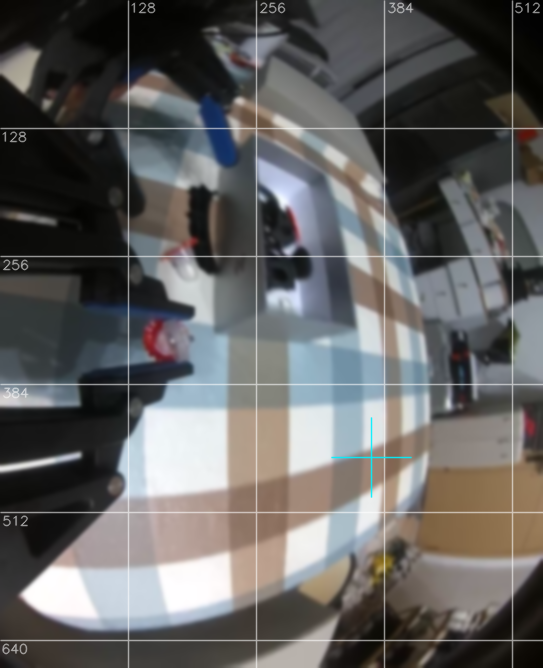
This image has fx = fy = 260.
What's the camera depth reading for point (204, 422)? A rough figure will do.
About 18 centimetres.

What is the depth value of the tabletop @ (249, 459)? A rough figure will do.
About 19 centimetres.

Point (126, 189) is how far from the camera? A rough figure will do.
About 10 centimetres.

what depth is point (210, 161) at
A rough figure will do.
About 23 centimetres.

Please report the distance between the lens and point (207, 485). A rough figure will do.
About 17 centimetres.

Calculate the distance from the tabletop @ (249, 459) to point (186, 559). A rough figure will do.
About 10 centimetres.

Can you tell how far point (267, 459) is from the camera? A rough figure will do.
About 20 centimetres.

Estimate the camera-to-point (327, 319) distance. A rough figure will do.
About 23 centimetres.

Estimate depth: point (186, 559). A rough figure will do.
About 14 centimetres.

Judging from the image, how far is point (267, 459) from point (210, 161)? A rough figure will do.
About 30 centimetres.

